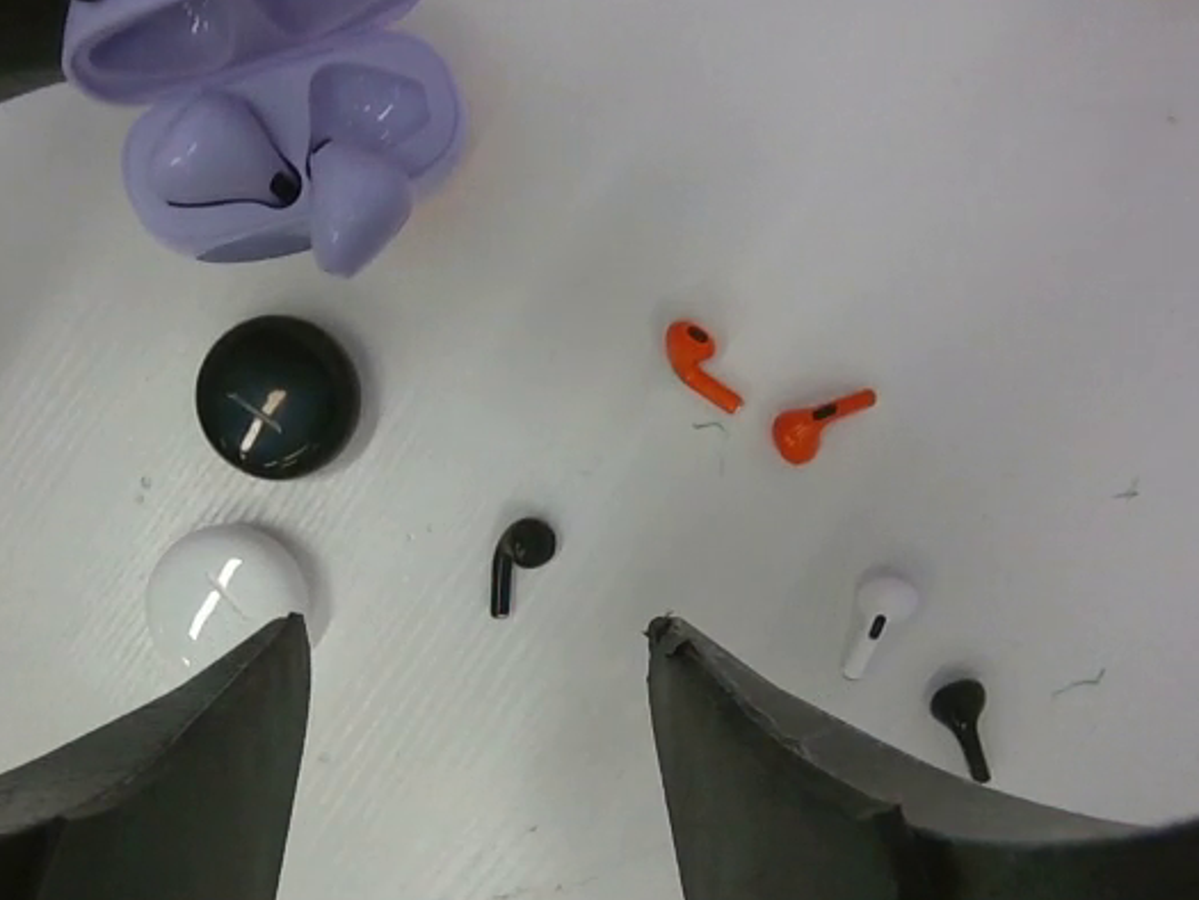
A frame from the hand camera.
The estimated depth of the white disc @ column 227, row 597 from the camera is 26.4 centimeters.
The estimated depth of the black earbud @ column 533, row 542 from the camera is 26.8 centimeters.
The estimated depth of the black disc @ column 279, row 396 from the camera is 25.8 centimeters.
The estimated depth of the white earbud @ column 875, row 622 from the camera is 25.8 centimeters.
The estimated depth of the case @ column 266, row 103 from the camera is 11.9 centimeters.
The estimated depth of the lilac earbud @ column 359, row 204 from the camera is 11.6 centimeters.
